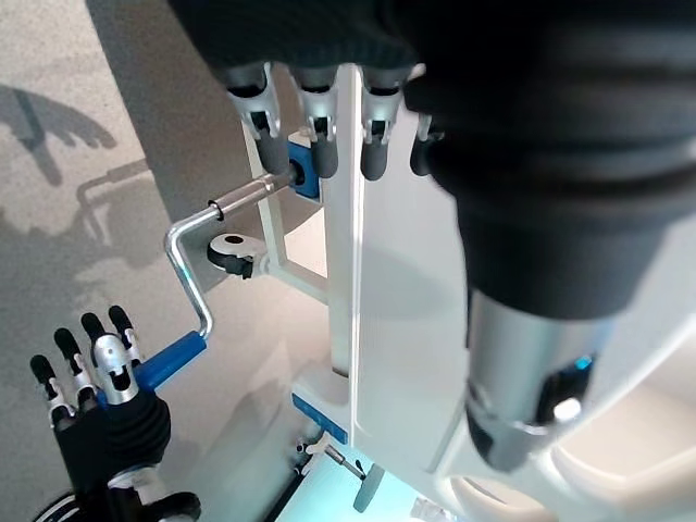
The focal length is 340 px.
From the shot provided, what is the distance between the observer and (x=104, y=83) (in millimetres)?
465

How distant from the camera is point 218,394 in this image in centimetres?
92.8

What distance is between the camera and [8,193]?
0.431 m

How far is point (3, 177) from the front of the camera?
422mm

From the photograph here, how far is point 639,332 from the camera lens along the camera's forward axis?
173 millimetres

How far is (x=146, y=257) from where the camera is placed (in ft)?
2.002

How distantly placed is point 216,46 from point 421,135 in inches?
4.19

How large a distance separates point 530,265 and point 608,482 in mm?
316

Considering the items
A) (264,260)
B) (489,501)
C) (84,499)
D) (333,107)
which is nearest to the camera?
(333,107)

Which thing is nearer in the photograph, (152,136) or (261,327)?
(152,136)

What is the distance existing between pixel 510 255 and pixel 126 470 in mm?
325

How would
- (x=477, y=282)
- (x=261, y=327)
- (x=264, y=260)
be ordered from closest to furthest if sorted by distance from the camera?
(x=477, y=282)
(x=264, y=260)
(x=261, y=327)

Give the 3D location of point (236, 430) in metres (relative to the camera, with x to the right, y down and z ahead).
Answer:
(-0.372, 0.464, 1.065)

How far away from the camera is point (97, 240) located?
1.760 ft

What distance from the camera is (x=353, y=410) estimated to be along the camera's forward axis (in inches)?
15.91

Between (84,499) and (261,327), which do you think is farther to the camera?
(261,327)

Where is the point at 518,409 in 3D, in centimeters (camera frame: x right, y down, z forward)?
(3.6, 2.8, 7.5)

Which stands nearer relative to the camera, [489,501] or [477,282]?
[477,282]

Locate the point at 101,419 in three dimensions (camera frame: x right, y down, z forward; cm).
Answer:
(-20.1, 10.9, 26.9)

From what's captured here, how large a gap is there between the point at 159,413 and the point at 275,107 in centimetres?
27.4

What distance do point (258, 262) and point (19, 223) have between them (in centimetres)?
34.2

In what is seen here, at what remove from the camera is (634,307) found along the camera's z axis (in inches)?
6.65

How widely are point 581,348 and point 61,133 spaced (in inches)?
24.21
